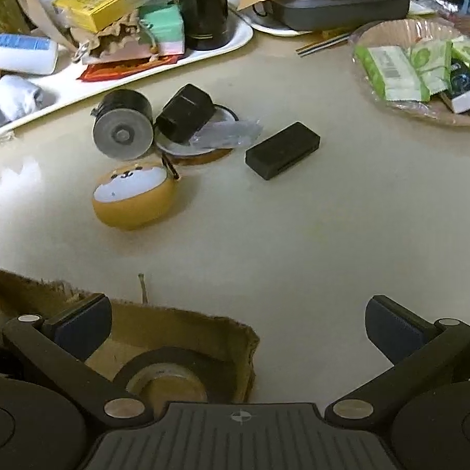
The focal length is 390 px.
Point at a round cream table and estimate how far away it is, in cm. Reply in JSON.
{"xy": [350, 217], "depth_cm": 31.4}
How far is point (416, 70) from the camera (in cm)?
38.2
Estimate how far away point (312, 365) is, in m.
0.24
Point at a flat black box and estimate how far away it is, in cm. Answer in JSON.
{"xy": [283, 151], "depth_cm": 34.6}
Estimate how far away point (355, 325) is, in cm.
25.5
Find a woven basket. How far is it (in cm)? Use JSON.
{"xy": [381, 35], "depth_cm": 46.2}
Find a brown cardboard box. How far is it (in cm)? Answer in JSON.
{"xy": [194, 326], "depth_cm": 19.7}
